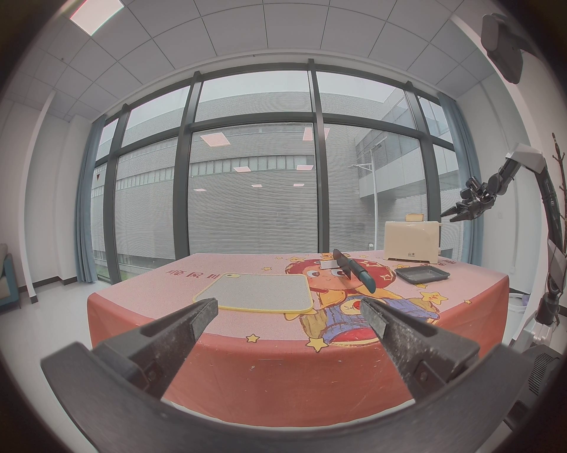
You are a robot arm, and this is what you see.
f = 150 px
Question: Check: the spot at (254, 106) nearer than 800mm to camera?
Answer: no

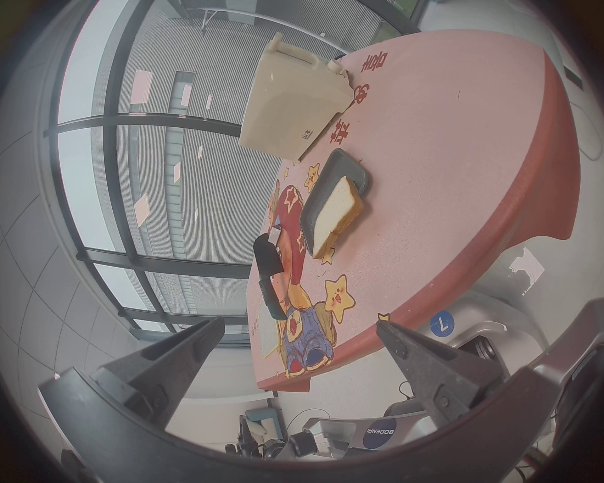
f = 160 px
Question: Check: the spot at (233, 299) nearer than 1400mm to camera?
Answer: no

